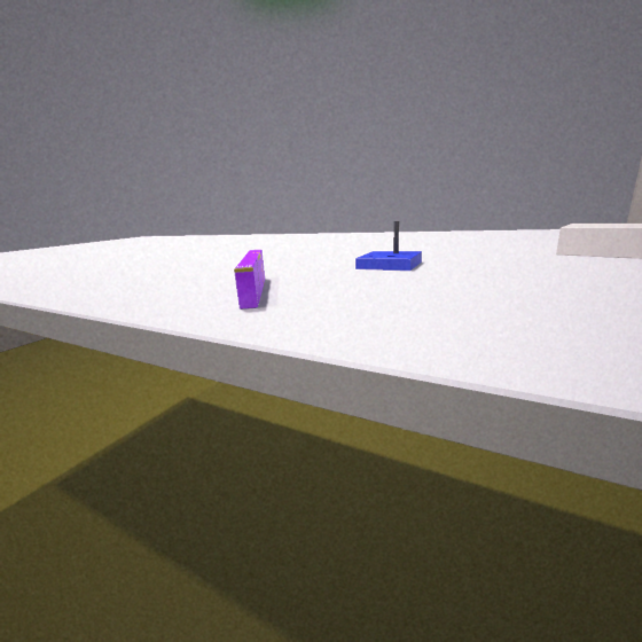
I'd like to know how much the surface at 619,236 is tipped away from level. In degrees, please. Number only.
90
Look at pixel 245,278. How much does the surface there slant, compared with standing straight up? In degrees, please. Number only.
0
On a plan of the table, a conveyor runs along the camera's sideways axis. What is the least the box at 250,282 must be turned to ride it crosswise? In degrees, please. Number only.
5
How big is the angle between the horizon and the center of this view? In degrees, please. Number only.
19
